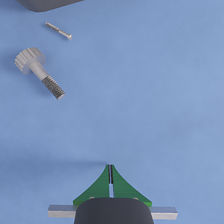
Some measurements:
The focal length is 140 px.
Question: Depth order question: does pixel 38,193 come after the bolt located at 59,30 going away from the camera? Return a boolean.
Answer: true

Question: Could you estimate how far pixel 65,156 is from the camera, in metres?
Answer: 0.173 meters

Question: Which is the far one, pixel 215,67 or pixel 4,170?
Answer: pixel 4,170

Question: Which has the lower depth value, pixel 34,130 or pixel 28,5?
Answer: pixel 28,5

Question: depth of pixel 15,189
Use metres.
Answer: 0.190 meters

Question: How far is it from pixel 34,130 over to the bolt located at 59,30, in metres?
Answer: 0.121 meters

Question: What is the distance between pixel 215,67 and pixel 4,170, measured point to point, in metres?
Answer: 0.289 meters

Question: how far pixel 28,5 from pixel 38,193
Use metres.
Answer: 0.230 meters

